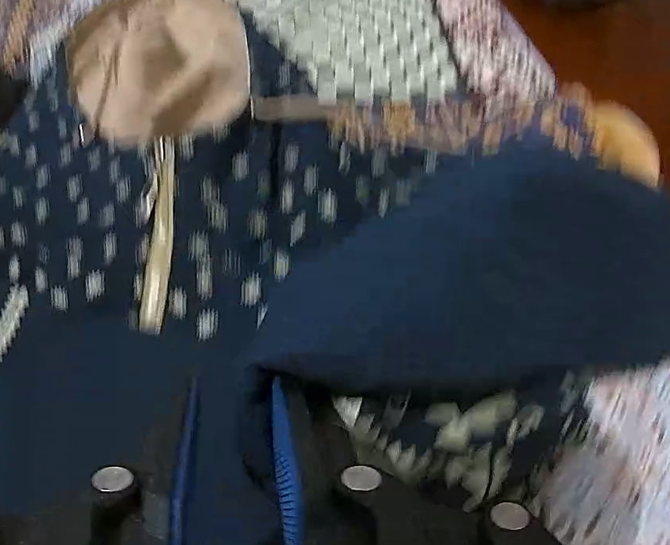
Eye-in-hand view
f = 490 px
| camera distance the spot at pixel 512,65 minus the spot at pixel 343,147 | 3.9 inches. |
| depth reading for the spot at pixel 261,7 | 16.7 inches. |
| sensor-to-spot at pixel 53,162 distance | 11.7 inches. |
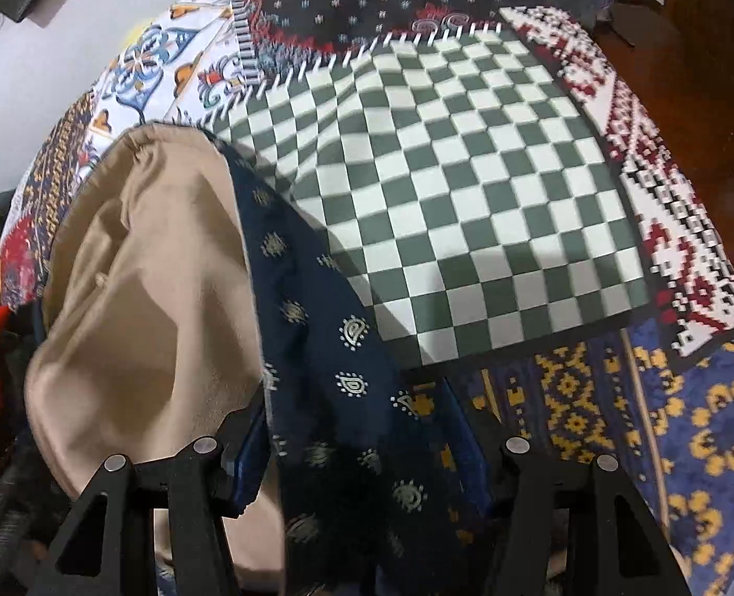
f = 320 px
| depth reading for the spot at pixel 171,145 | 6.5 inches. |
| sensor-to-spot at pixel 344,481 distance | 3.4 inches. |
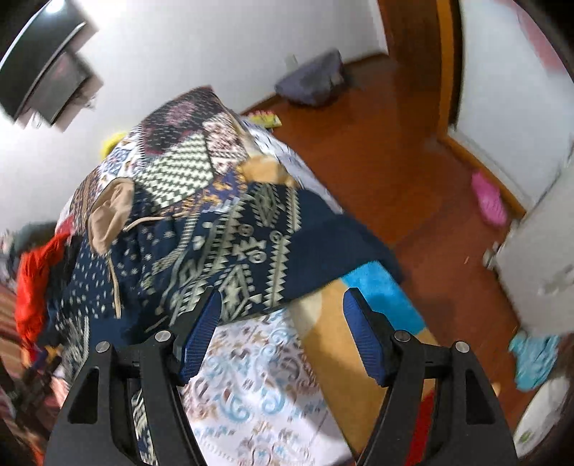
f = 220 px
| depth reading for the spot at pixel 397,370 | 2.2 inches. |
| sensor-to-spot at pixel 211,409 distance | 4.6 inches. |
